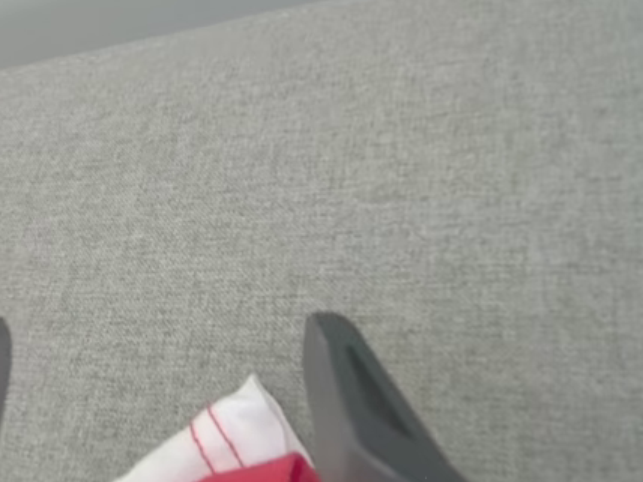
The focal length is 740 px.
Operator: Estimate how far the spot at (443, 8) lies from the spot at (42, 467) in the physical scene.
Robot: 15.9 cm
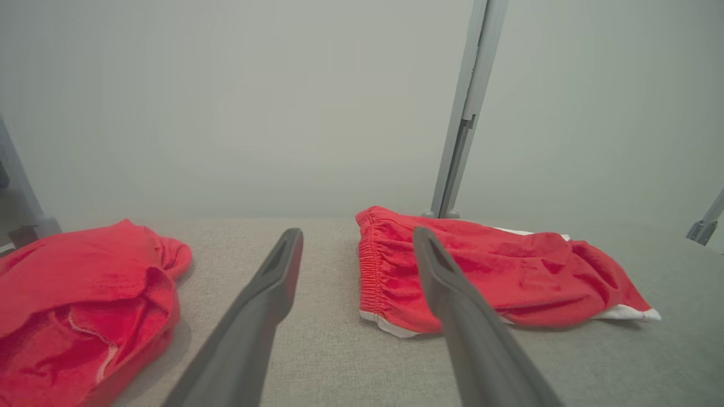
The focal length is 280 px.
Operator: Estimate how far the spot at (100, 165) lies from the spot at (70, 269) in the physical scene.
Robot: 50.5 cm
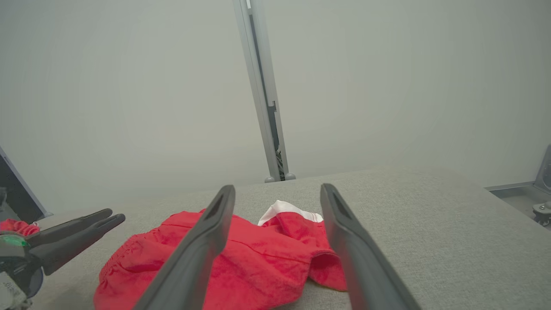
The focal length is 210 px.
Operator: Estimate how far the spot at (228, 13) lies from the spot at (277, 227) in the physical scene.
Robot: 57.1 cm
